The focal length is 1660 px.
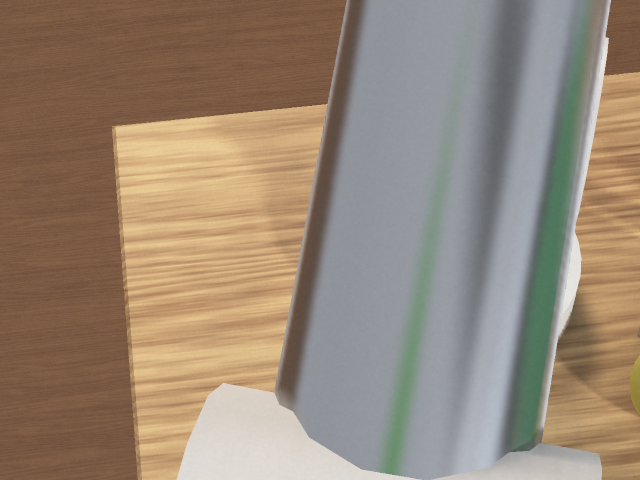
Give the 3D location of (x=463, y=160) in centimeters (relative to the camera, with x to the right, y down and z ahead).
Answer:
(3.0, -1.7, 34.8)

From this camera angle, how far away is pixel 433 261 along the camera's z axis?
1.131 feet

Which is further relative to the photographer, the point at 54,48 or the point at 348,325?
the point at 54,48

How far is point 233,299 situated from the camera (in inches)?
30.80

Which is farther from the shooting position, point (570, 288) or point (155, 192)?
point (155, 192)

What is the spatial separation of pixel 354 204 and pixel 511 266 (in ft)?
0.117

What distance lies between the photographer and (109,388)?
1832 millimetres

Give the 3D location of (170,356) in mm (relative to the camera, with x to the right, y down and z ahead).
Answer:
(-69, 54, 765)

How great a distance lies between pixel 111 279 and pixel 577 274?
3.980ft

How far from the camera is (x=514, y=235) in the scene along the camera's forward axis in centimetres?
34.9

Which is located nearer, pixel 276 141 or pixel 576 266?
pixel 576 266

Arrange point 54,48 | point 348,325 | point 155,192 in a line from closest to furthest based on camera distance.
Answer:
point 348,325 → point 155,192 → point 54,48

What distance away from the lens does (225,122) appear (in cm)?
84.1

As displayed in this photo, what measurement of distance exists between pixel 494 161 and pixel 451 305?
0.032 meters

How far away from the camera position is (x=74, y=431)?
1802mm

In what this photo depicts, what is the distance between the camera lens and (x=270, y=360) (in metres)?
0.764

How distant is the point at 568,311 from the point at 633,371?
4.2cm

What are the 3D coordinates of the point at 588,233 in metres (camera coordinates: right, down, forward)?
(0.130, -0.003, 0.803)

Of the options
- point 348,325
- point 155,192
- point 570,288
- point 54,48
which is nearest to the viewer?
point 348,325

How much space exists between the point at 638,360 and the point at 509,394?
397 millimetres

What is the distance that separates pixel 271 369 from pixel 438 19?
42.4 cm

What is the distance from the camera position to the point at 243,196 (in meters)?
0.815

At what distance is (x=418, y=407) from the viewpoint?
0.339 metres
